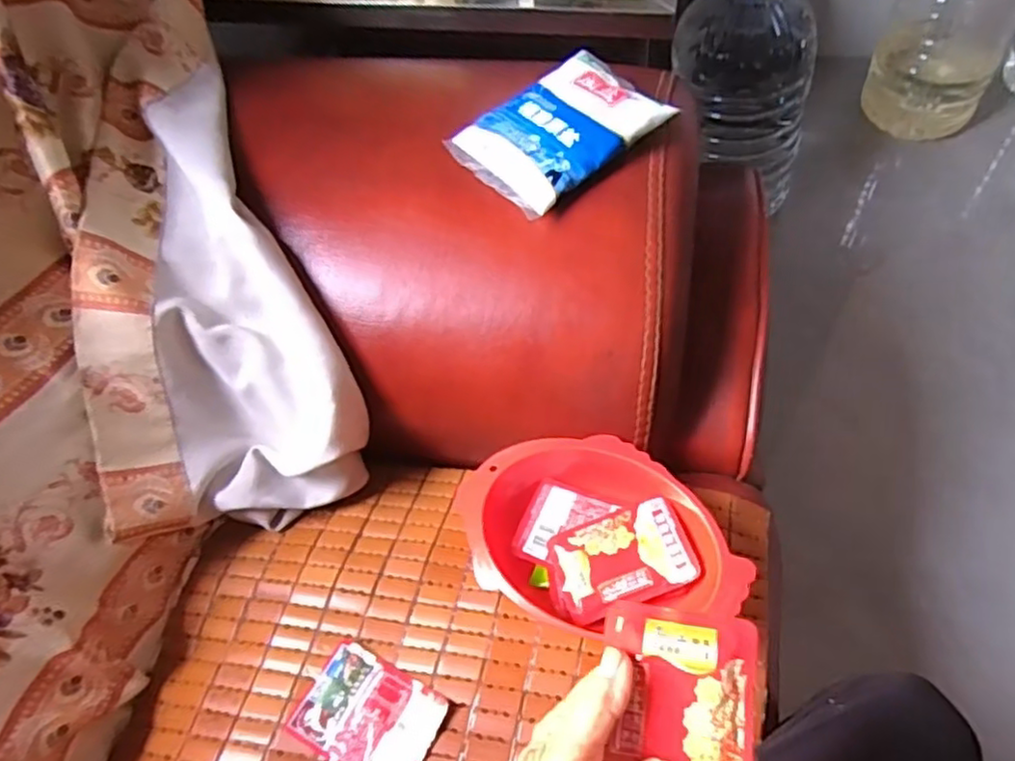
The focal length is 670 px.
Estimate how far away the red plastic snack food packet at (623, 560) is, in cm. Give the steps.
Opposite edges: (550, 590), (687, 536)
Real size ≈ 11.2 cm
Size in the image = sqrt((687 - 550)^2 + (590 - 536)^2) = 147 px
Distance = focal length * real size / size in the image = 670 * 11.2 / 147 = 51.0 cm
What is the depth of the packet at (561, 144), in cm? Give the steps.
Opposite edges: (444, 144), (678, 109)
Real size ≈ 19.8 cm
Size in the image = sqrt((678 - 444)^2 + (144 - 109)^2) = 237 px
Distance = focal length * real size / size in the image = 670 * 19.8 / 237 = 56.0 cm
